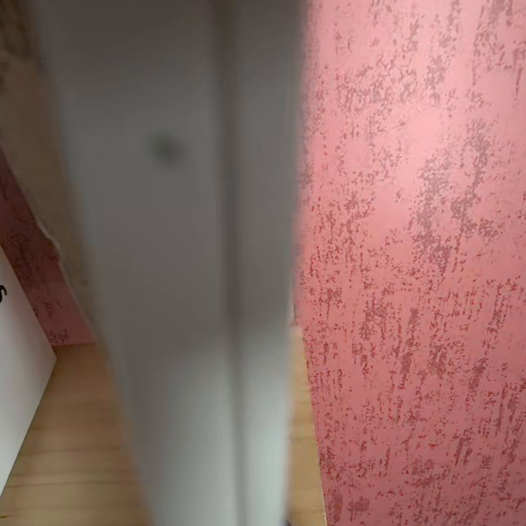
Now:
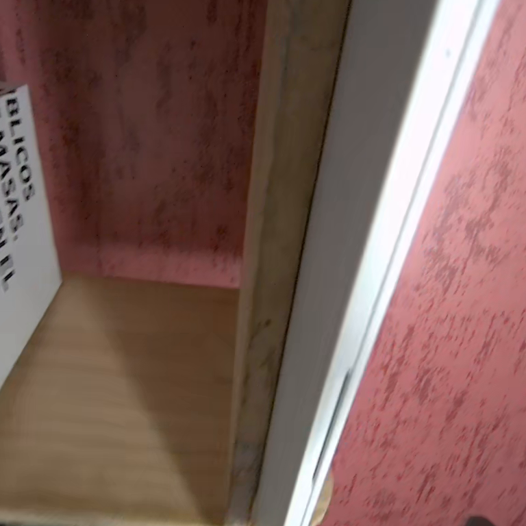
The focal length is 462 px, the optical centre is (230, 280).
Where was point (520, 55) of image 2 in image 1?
[475, 25]
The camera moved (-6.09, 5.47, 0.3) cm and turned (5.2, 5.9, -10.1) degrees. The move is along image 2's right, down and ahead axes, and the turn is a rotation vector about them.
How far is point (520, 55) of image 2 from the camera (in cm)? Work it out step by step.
Match in image 1: (475, 25)
Lens distortion: small, but non-square pixels can throw off triangulation
Estimated depth ≈ 36.0 cm
